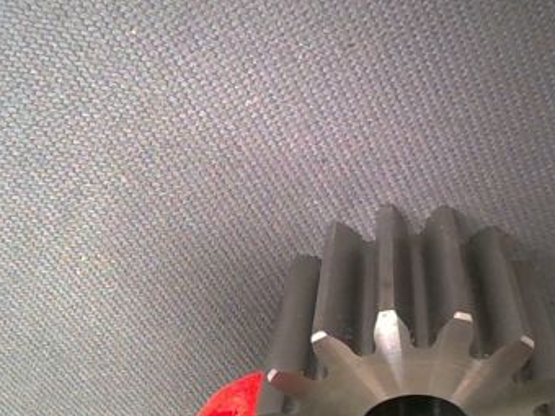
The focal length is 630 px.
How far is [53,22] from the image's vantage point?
85 mm

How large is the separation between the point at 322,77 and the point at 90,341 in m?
0.06

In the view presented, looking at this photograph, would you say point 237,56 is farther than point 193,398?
No

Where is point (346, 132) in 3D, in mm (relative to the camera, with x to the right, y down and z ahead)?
(10, -10, 88)

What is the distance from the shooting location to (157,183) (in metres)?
0.10

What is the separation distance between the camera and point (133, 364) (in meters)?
0.12

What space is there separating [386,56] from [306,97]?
0.040ft

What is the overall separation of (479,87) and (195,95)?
38 millimetres

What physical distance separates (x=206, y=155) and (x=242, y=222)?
12mm

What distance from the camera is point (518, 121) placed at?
83 millimetres

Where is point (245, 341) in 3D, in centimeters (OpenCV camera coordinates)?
(-0.5, 2.3, 10.8)

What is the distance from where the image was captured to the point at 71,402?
0.401 feet

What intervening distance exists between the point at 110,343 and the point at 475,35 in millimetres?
79

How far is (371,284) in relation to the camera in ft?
0.28

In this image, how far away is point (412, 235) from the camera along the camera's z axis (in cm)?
9.2

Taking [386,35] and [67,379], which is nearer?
[386,35]

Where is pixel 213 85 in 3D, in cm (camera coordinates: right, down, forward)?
(-0.8, -1.6, 8.7)

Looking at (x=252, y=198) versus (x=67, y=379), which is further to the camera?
(x=67, y=379)

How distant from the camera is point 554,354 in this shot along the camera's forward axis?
75mm

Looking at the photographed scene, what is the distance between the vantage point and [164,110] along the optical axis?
0.295 ft

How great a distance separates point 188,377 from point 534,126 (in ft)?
0.24
